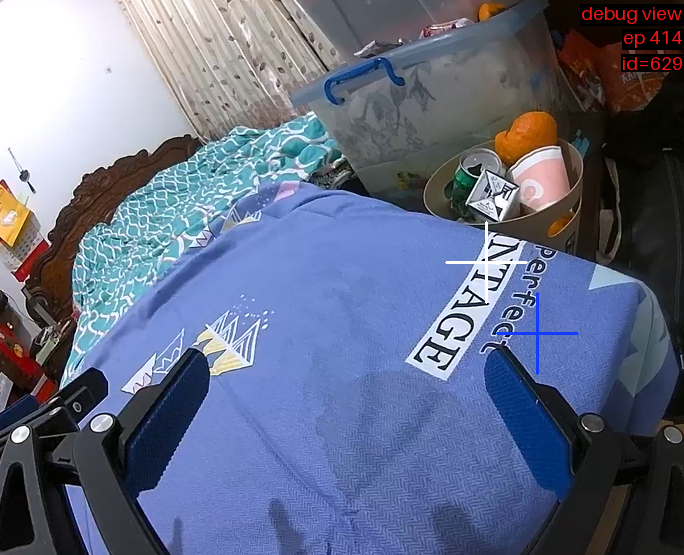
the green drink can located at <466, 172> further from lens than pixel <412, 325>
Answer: Yes
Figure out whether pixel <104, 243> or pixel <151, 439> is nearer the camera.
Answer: pixel <151, 439>
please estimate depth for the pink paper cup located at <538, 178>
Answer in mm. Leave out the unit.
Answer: 335
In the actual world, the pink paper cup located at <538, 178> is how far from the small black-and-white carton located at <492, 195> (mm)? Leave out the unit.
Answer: 79
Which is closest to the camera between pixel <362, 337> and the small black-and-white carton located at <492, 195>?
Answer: pixel <362, 337>
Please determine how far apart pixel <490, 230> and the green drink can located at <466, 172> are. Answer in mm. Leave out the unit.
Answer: 100
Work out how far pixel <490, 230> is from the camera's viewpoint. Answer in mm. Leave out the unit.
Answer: 318
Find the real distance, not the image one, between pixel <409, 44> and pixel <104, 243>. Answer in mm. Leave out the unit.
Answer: 2064
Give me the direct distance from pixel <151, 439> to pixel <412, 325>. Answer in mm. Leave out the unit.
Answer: 210
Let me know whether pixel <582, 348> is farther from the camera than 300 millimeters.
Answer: No
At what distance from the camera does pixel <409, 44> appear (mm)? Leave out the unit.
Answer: 384
